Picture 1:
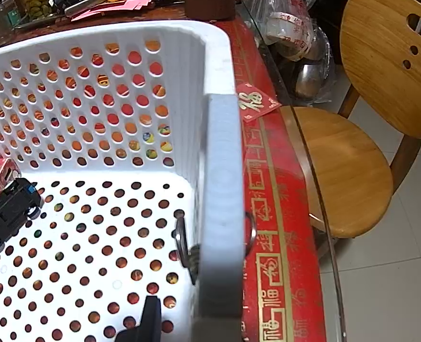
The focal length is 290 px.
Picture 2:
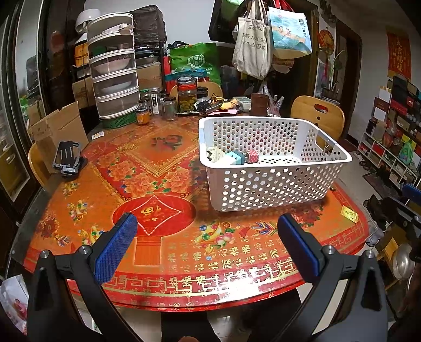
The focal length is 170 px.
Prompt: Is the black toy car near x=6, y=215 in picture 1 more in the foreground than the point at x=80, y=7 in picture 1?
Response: yes

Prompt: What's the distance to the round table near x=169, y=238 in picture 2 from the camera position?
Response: Around 27.7 cm.

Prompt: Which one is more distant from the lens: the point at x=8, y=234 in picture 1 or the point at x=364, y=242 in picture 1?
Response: The point at x=364, y=242 in picture 1, I'd say.

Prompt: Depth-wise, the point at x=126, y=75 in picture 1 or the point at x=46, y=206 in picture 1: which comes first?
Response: The point at x=126, y=75 in picture 1 is in front.

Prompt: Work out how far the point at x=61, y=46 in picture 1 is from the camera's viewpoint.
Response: Around 15.0 cm.

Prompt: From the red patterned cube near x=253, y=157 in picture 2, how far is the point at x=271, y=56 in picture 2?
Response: Estimated: 78.9 cm.

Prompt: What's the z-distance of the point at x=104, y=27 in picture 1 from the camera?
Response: 14.7 cm.

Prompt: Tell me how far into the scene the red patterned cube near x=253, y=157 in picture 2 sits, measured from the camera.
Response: The red patterned cube near x=253, y=157 in picture 2 sits about 42.5 cm away.

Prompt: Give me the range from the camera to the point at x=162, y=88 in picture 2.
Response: Its depth is about 108.1 cm.

